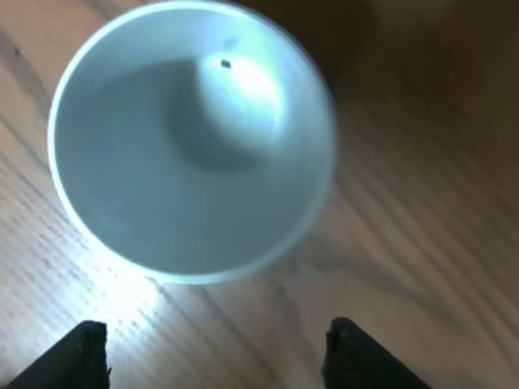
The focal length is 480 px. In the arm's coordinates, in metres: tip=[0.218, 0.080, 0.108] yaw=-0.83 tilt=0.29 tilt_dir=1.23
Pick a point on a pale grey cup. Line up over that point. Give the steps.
Pale grey cup: at (193, 129)
Going straight down, the gripper lands at: (223, 260)
Gap right in the image ≈ -0.022 m
Gap up in the image ≈ 0.029 m
Image right, in the arm's axes = (cos(yaw), sin(yaw)) = (cos(-0.83), sin(-0.83)) = (0.675, -0.738)
Image up, in the arm's axes = (-sin(yaw), cos(yaw)) = (0.738, 0.675)
Move = gap right · image right + gap up · image up = -0.022 · (0.675, -0.738) + 0.029 · (0.738, 0.675) = (0.007, 0.036) m
New position = tip + move = (0.218, 0.080) + (0.007, 0.036) = (0.225, 0.116) m
Length of the move = √(0.007² + 0.036²) = 0.037 m
Lined up to begin with (within 0.02 m)? 0.037 ≥ 0.02, so no
